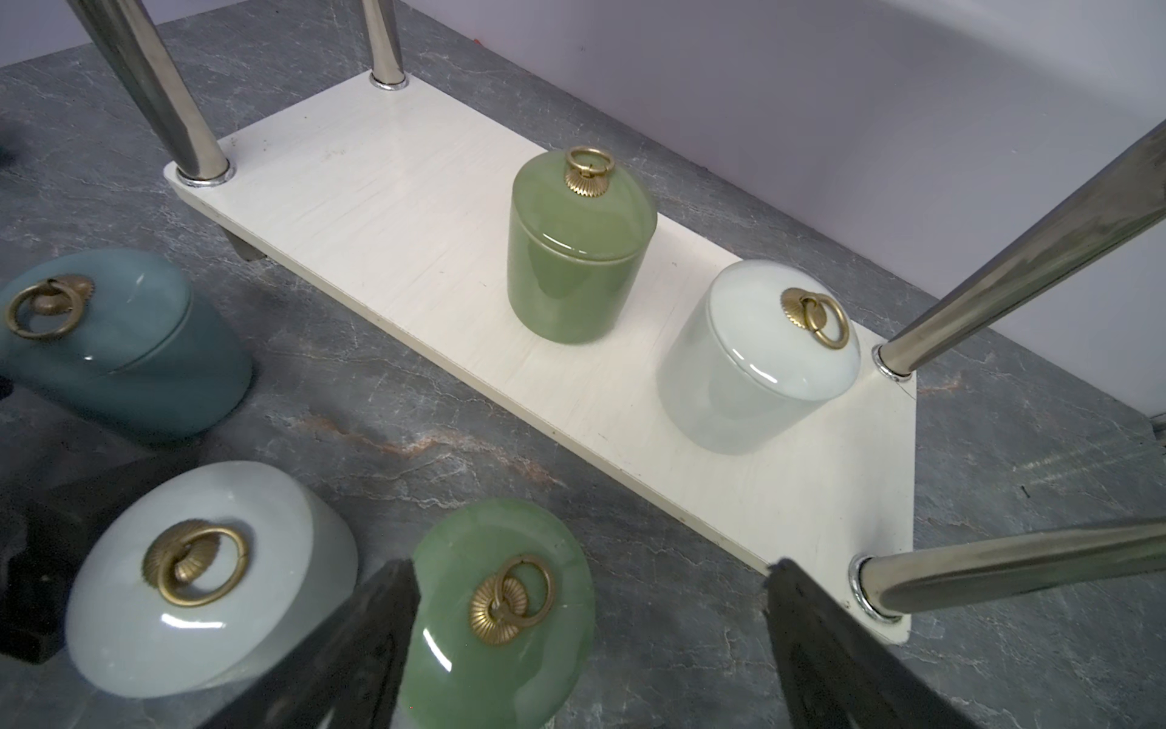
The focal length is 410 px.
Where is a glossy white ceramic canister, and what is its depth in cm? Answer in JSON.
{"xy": [763, 355], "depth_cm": 17.4}
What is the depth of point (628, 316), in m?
0.28
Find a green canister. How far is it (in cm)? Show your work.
Location: (580, 203)
Opposite edges: (508, 240), (645, 249)
Span in the image = sqrt((645 - 508)^2 + (249 - 240)^2) = 137 px
Real span: about 6.9 cm
Distance from the camera = focal length * real span / span in the image = 410 * 6.9 / 137 = 20.6 cm
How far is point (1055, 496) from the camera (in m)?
0.36
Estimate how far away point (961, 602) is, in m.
0.17
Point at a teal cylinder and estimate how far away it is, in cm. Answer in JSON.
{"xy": [147, 368], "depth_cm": 19.5}
